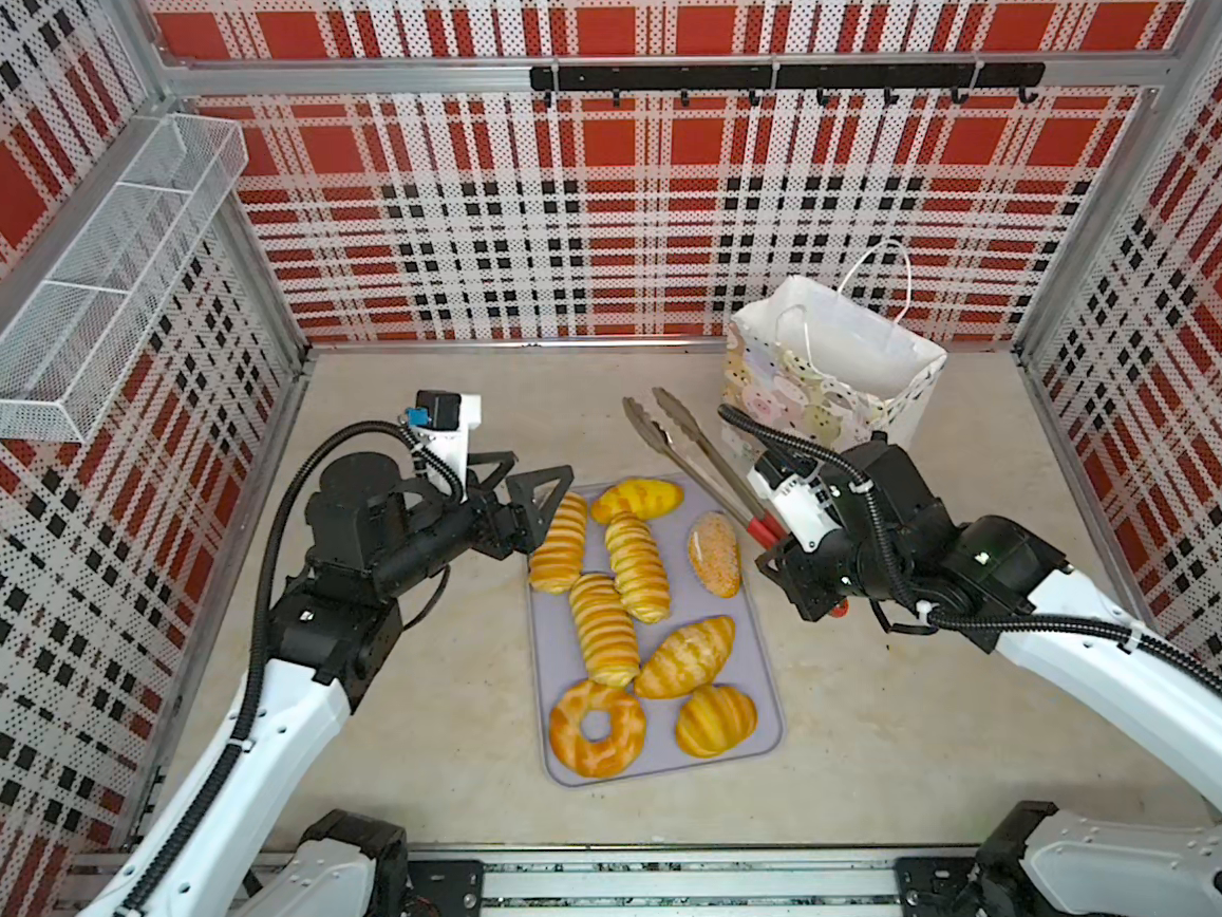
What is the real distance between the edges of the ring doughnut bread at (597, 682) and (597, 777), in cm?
9.4
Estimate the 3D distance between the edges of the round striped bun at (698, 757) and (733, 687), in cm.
8.1
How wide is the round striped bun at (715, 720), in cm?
8.2
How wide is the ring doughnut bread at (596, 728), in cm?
10.5
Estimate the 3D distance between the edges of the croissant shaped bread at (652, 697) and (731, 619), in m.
0.13
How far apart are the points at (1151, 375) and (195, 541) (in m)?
1.25
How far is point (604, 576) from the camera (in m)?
0.95
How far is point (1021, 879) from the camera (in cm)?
64.3
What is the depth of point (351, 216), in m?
1.09
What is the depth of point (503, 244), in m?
1.14
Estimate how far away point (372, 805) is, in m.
0.81
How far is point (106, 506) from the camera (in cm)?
83.8
